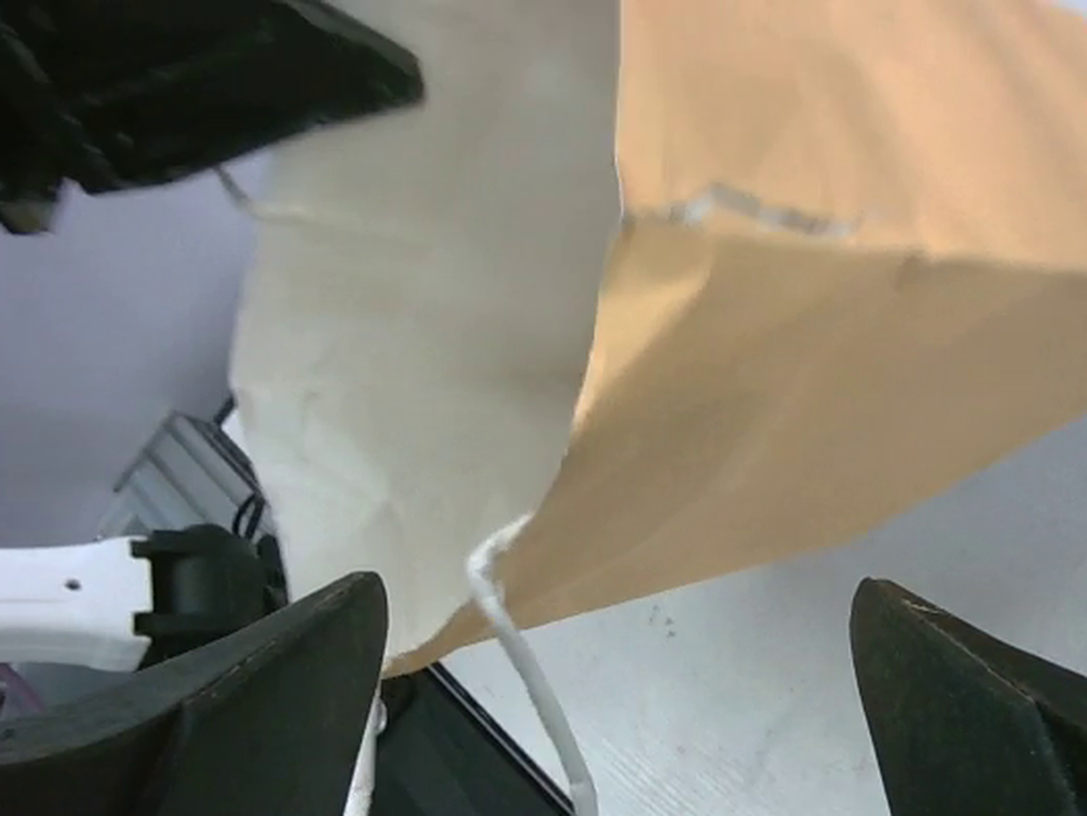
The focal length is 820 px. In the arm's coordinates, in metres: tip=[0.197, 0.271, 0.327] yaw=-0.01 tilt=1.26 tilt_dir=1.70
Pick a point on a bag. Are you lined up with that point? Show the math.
Bag: at (518, 299)
Going straight down, the gripper lands at: (865, 732)
Error right in the image ≈ -0.059 m
Error up in the image ≈ 0.113 m
Image right, in the arm's axes = (cos(yaw), sin(yaw)) = (cos(-0.01), sin(-0.01)) = (1.000, -0.010)
Image up, in the arm's axes = (-sin(yaw), cos(yaw)) = (0.010, 1.000)
Move = error right × image right + error up × image up = -0.059 × (1.000, -0.010) + 0.113 × (0.010, 1.000) = (-0.058, 0.114) m
New position = tip + move = (0.197, 0.271) + (-0.058, 0.114) = (0.139, 0.385) m
Length of the move = √((-0.058)² + 0.114²) = 0.128 m
Lined up (within 0.02 m)? 0.128 ≥ 0.02, so no
